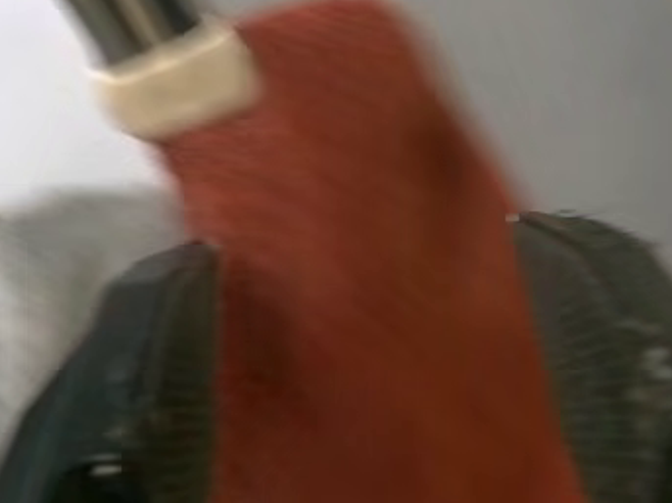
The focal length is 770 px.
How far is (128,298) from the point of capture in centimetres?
8.3

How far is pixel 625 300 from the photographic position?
0.078m

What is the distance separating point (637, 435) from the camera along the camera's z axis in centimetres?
7.4

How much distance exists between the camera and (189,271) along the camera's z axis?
90 mm

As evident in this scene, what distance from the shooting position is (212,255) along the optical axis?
94 millimetres

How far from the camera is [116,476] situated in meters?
0.066
